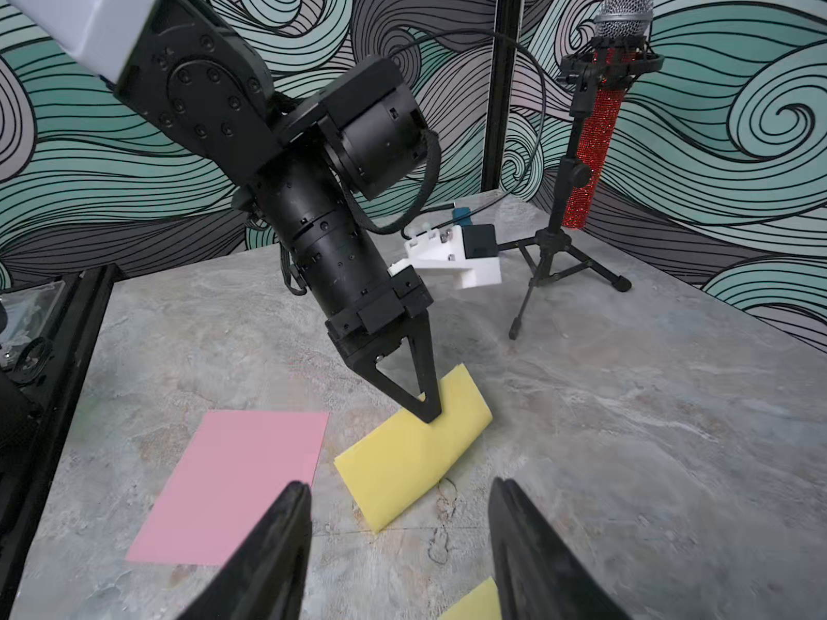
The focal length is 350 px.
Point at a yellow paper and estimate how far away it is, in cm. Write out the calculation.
Location: (398, 461)
Opposite edges: (353, 497), (483, 399)
Apparent span = √((483 - 353)² + (497 - 399)²) = 163 px
True span ≈ 11.9 cm
Depth = focal length · true span / apparent span = 350 · 11.9 / 163 = 25.6 cm
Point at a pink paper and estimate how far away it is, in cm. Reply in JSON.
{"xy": [250, 450], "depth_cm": 30.6}
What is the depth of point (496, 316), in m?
0.428
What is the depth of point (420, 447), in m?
0.259
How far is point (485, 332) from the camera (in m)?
0.408
